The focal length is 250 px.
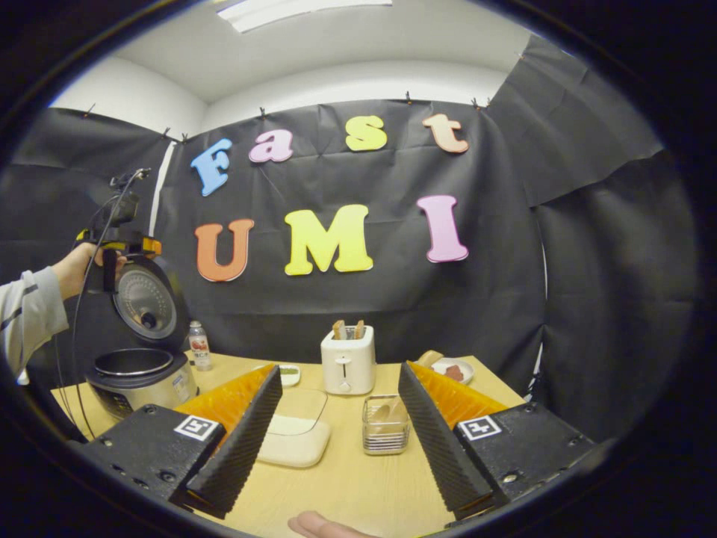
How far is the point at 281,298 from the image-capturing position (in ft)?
3.054

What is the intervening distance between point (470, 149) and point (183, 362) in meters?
1.377

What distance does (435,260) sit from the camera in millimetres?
876

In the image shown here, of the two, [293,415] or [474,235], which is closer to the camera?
[293,415]

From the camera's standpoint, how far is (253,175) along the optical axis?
978mm

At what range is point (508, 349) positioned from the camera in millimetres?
806

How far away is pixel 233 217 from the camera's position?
3.118 ft

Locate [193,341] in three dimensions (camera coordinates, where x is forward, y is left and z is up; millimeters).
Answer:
(619, 538, -268)

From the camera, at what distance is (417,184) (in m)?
0.944

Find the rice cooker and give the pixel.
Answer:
(140, 377)

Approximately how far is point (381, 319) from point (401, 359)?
0.200 m

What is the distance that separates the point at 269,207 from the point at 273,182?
14.0 cm

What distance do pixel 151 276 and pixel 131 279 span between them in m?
0.056

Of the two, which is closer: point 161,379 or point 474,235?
point 161,379

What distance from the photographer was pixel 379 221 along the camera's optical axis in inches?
37.21

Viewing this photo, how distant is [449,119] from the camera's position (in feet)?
3.195

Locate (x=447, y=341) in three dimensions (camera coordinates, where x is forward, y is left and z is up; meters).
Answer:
(0.847, -0.346, -0.314)

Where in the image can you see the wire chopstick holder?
[385, 426]

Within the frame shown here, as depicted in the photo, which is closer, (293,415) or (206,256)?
(293,415)
